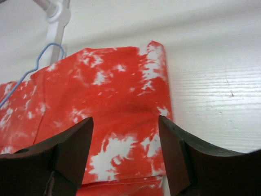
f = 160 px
is the gripper right of the cloth at pixel x=114, y=93
Yes or no? yes
Project the fingertip-to-cloth at pixel x=114, y=93 vector onto the approach axis: how long is it, in millimetres? 78
